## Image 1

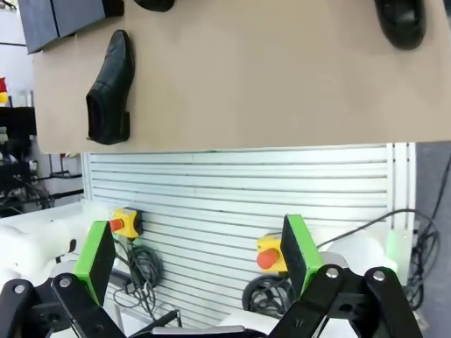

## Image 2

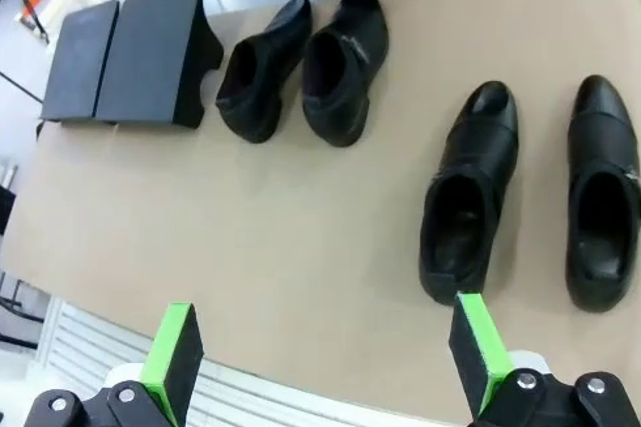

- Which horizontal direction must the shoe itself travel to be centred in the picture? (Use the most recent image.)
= left
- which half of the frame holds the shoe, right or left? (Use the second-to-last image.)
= left
